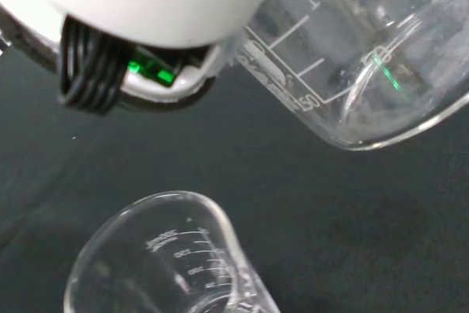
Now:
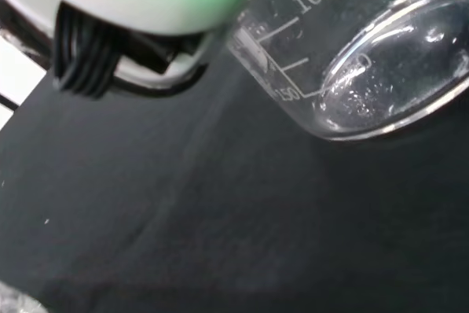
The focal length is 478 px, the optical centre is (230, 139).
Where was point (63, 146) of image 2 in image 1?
[170, 132]
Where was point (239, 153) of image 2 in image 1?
[427, 234]
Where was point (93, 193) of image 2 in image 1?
[256, 206]
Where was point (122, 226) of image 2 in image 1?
[316, 251]
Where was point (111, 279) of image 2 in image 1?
[327, 293]
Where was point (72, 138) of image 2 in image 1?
[182, 129]
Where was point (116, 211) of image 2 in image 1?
[300, 234]
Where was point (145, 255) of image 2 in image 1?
[358, 284]
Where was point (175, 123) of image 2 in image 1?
[338, 176]
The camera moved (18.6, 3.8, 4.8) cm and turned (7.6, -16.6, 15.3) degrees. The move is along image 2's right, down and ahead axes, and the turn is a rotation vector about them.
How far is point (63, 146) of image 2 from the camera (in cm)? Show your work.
Same point in image 1: (170, 132)
Lens distortion: small
Without the rotation = (170, 132) rotated by (-7.6, 16.6, -15.3) degrees = (317, 193)
Shift in x = 317 − 63 = 254 px
Pixels from centre = 317 − 230 = 87 px
Depth = (focal length × move right − pixels from centre × move ahead) ÷ shift = (478 × 18.6 − 87 × 4.8) ÷ 254 = (8890.8 − 417.6) ÷ 254 = 8473.2 ÷ 254 = 33.4 cm
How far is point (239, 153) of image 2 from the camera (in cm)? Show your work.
Same point in image 1: (427, 234)
Lens distortion: small
Without the rotation = (427, 234) rotated by (-7.6, 16.6, -15.3) degrees = (660, 237)
Shift in x = 660 − 239 = 421 px
Pixels from centre = 660 − 230 = 430 px
Depth = (focal length × move right − pixels from centre × move ahead) ÷ shift = (478 × 18.6 − 430 × 4.8) ÷ 421 = (8890.8 − 2064) ÷ 421 = 6826.8 ÷ 421 = 16.2 cm
